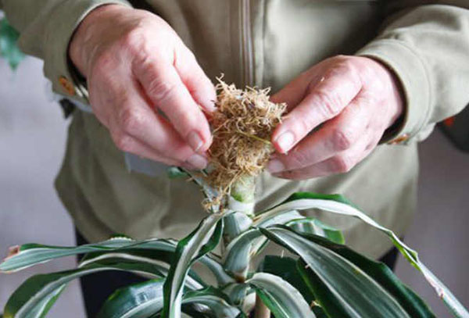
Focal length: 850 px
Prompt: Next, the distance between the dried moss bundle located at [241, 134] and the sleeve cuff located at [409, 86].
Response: roughly 16 cm

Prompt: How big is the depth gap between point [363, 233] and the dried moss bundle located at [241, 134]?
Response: roughly 24 cm

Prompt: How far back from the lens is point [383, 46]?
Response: roughly 67 cm

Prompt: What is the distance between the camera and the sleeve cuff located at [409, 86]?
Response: roughly 66 cm

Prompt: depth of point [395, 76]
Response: roughly 66 cm

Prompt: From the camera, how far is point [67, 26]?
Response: roughly 68 cm

